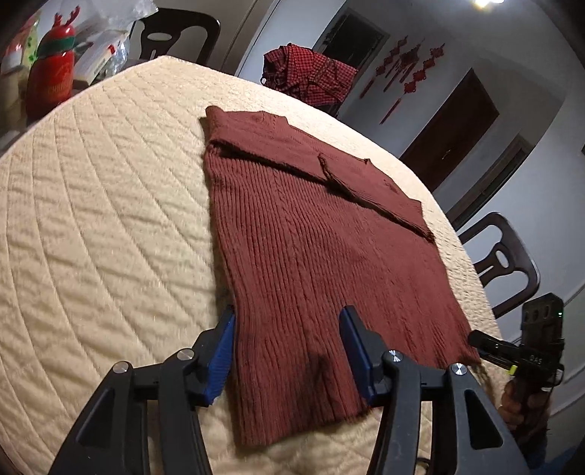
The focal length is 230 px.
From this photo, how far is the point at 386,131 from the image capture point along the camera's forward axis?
2.32 meters

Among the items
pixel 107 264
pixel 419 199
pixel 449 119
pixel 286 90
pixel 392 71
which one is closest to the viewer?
pixel 107 264

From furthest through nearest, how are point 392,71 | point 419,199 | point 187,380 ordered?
point 392,71, point 419,199, point 187,380

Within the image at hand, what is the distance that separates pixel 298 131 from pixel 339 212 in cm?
17.6

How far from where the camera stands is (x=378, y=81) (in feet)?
7.85

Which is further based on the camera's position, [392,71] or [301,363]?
[392,71]

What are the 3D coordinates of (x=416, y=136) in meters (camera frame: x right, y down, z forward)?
(1.266, -1.050, 2.007)

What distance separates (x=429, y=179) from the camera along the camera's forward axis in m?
2.46

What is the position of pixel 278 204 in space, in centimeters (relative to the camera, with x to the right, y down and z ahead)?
(-1.1, -2.6, 18.5)

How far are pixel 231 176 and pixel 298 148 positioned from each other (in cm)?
12.2

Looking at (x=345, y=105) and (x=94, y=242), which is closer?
(x=94, y=242)

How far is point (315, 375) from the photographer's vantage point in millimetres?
108

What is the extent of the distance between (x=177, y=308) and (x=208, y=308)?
0.65 inches

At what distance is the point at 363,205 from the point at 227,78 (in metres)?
0.45

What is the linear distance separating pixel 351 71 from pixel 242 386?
48.81 inches

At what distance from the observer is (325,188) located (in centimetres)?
24.8

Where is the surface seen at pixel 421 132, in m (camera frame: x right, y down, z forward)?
(1.313, -1.089, 1.960)

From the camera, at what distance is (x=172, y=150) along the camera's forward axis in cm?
18.0

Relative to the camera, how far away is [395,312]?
0.17 m

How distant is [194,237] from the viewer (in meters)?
0.14

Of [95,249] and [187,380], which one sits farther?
[95,249]

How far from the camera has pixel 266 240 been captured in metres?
0.15

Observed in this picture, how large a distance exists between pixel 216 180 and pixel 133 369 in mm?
142
